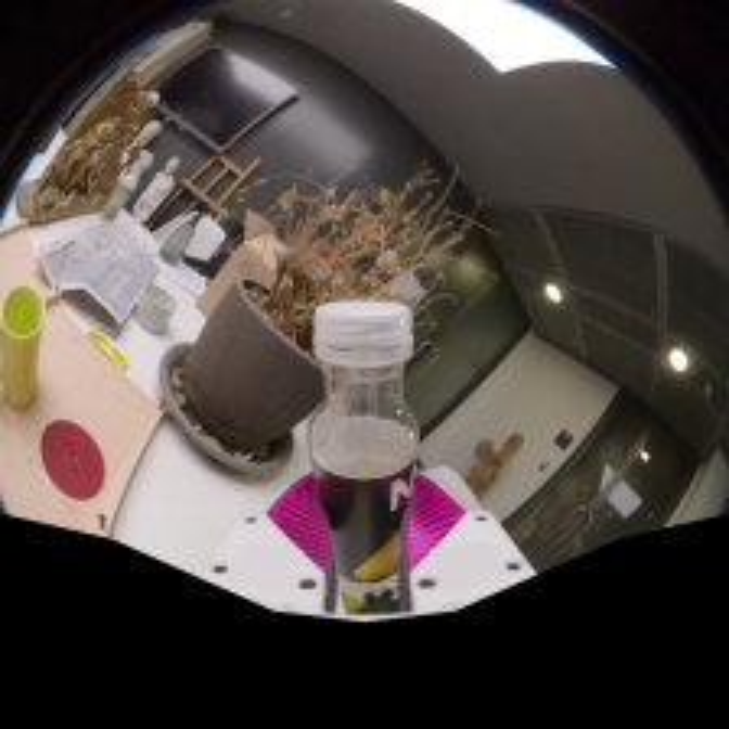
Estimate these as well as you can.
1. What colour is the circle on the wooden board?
The circle is dark red.
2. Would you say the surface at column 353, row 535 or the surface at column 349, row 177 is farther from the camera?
the surface at column 349, row 177
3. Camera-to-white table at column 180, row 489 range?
25.2 centimetres
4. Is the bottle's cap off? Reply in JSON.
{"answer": "no"}
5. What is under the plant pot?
a saucer
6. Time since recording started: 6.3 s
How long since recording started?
6.3 s
